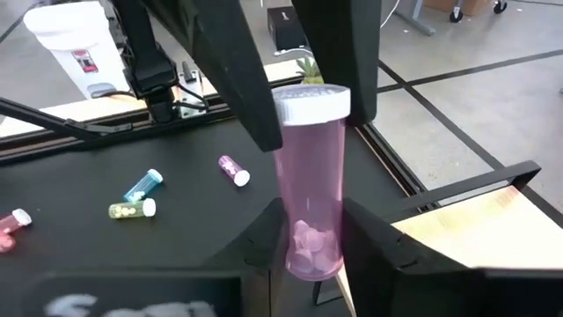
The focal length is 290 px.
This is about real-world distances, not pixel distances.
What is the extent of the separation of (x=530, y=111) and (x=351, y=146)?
209.5 cm

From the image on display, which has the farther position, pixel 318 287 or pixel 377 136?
pixel 377 136

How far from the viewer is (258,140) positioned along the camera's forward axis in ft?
0.253

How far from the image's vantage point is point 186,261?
38.9cm

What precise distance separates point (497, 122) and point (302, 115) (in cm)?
227.7

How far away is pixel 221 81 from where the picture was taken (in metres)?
0.073

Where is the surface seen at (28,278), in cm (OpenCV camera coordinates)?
(-34.2, 15.9, 37.9)

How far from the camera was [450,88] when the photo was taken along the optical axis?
6.994 ft

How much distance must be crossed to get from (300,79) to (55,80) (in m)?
2.668

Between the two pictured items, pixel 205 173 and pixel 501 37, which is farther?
pixel 501 37

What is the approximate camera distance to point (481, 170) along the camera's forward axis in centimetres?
158.5

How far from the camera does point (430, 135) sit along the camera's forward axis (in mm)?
1792

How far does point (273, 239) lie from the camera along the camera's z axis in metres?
0.071

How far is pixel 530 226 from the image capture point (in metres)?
0.243

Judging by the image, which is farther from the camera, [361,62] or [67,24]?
[67,24]

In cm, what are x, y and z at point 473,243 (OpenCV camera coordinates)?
(16.0, 6.9, 23.5)

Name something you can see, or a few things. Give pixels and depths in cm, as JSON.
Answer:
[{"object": "pink bottle", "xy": [310, 176], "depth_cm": 8.4}]

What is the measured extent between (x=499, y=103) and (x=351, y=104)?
2448 mm
